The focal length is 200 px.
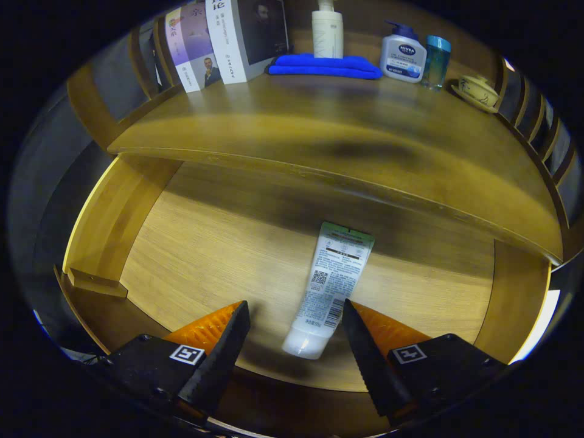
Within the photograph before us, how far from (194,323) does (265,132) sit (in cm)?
14.7

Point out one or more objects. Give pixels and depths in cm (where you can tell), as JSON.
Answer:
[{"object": "blue glass", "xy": [436, 61]}, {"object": "countertop", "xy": [331, 140], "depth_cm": 10.6}, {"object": "white tube", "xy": [331, 285], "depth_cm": 16.8}, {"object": "wooden drawer", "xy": [191, 243], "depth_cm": 20.8}, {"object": "folded blue cloth", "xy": [325, 66]}, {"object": "saucer", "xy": [463, 95]}]

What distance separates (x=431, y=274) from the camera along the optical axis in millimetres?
162

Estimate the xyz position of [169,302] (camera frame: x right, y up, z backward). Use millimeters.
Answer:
(-143, -107, -179)

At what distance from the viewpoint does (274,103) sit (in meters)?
0.137

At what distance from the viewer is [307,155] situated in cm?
10.1

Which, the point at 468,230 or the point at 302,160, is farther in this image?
the point at 468,230

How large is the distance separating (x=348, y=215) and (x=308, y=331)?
5.38 inches

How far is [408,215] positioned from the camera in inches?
7.63

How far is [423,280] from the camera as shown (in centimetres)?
16.1

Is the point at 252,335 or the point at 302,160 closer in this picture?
the point at 302,160

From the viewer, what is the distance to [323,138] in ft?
0.352

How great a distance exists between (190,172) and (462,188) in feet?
1.004

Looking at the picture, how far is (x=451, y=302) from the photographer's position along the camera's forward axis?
0.143 metres

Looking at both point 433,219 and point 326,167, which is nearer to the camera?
point 326,167

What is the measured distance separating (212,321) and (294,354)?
0.314ft

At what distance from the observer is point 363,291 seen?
166 millimetres

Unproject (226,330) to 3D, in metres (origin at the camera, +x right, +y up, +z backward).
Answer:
(-0.039, -0.074, -0.095)
